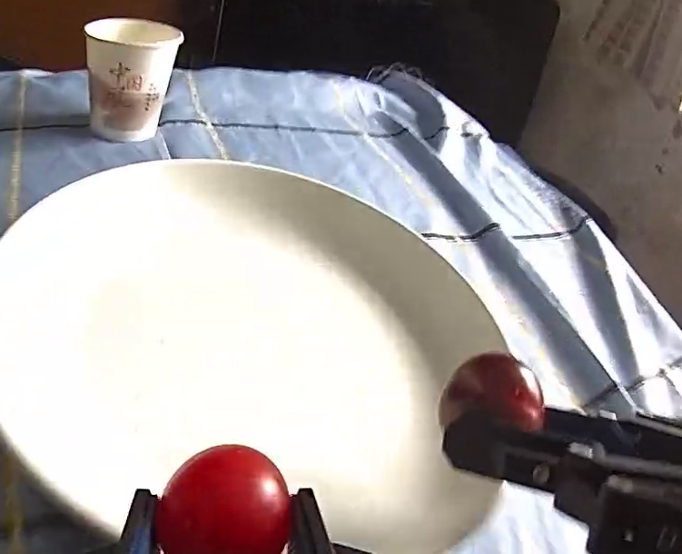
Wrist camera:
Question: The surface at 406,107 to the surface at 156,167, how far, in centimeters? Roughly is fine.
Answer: Looks like 38 cm.

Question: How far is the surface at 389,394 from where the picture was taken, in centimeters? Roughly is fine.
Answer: The depth is 27 cm.

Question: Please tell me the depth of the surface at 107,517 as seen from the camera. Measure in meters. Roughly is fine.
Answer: 0.14 m or so.

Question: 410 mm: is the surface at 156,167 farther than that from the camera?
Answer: nope

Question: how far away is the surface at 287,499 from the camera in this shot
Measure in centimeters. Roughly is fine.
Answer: 12 cm or so.

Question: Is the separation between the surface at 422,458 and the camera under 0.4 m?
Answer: yep

